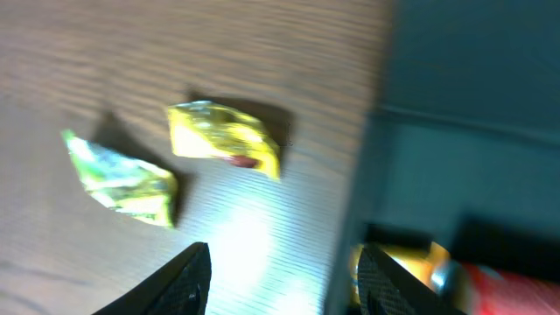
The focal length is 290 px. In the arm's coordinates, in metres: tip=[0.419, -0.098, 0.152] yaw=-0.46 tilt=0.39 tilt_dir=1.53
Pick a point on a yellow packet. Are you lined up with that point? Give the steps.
Yellow packet: at (219, 132)
Going straight down, the gripper lands at: (311, 179)
Gap right in the image ~ -0.075 m
Gap up in the image ~ 0.040 m
Image right, in the arm's axes = (cos(yaw), sin(yaw)) = (cos(-0.46), sin(-0.46)) = (0.896, -0.444)
Image up, in the arm's axes = (-sin(yaw), cos(yaw)) = (0.444, 0.896)
Move = gap right * image right + gap up * image up = -0.075 * (0.896, -0.444) + 0.040 * (0.444, 0.896) = (-0.049, 0.069) m
Target = tip + move = (0.419, -0.098) + (-0.049, 0.069) = (0.370, -0.029) m
Length of the move = sqrt((-0.049)**2 + 0.069**2) = 0.085 m
Lined up (within 0.02 m)? 0.085 >= 0.02, so no
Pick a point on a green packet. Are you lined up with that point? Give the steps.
Green packet: at (133, 187)
Going straight down, the gripper lands at: (311, 179)
Gap right in the image ~ -0.163 m
Gap up in the image ~ -0.011 m
Image right, in the arm's axes = (cos(yaw), sin(yaw)) = (cos(-0.46), sin(-0.46)) = (0.896, -0.444)
Image up, in the arm's axes = (-sin(yaw), cos(yaw)) = (0.444, 0.896)
Move = gap right * image right + gap up * image up = -0.163 * (0.896, -0.444) + (-0.011) * (0.444, 0.896) = (-0.151, 0.063) m
Target = tip + move = (0.419, -0.098) + (-0.151, 0.063) = (0.268, -0.035) m
Length of the move = sqrt((-0.151)**2 + 0.063**2) = 0.164 m
Lined up (within 0.02 m)? 0.164 >= 0.02, so no
